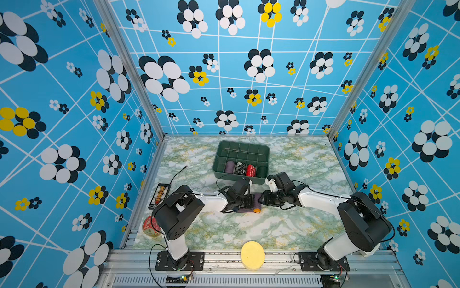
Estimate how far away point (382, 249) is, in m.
0.820
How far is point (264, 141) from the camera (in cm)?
119.1
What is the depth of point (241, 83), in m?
0.976
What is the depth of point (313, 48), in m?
0.840
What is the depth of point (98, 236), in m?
0.718
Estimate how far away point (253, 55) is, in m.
0.867
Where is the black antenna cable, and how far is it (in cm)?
(185, 166), 106.2 cm
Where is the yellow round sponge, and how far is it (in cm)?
(253, 255), 73.7 cm
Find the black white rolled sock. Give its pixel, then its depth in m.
(240, 168), 0.978 m
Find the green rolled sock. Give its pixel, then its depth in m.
(261, 169), 0.987 m
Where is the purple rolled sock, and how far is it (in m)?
(230, 164), 0.998 m
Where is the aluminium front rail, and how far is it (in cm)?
(136, 268), 73.6 cm
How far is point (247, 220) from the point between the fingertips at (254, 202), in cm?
9.4
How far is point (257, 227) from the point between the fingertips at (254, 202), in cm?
12.1
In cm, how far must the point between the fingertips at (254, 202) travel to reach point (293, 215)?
20.2
